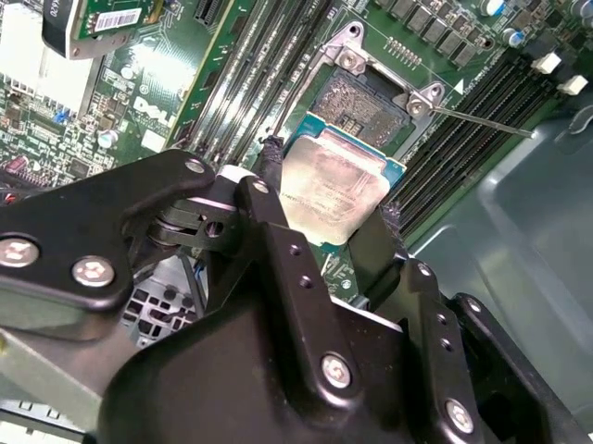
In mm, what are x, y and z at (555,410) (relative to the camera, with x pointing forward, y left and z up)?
(84, -60, -44)

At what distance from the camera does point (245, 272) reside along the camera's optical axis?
90 mm

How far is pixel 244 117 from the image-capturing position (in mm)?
212

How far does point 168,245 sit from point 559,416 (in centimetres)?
10.3

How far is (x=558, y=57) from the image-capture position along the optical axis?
17.3 cm

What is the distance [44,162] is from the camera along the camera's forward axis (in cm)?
23.7

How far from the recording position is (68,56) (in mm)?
136

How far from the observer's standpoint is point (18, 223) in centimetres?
6.1

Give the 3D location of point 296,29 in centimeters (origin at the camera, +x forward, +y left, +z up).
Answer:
(18.5, -0.1, 9.7)

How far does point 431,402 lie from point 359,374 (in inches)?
0.62

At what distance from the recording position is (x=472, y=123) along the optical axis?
20.6 cm

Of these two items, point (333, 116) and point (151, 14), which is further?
point (333, 116)

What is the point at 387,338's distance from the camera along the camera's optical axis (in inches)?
3.47

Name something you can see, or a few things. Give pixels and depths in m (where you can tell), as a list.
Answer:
- cpu (338,180): 0.141 m
- thin locking lever (481,120)

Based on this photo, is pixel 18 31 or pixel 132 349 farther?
pixel 18 31

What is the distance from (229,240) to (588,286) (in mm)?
146

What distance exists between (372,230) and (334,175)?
27 millimetres

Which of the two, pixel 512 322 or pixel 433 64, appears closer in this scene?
pixel 512 322
